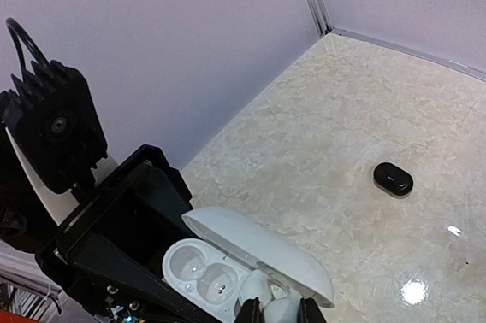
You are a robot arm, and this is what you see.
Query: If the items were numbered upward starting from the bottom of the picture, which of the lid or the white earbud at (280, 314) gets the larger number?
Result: the lid
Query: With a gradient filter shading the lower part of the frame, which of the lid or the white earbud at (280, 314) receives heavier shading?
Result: the white earbud
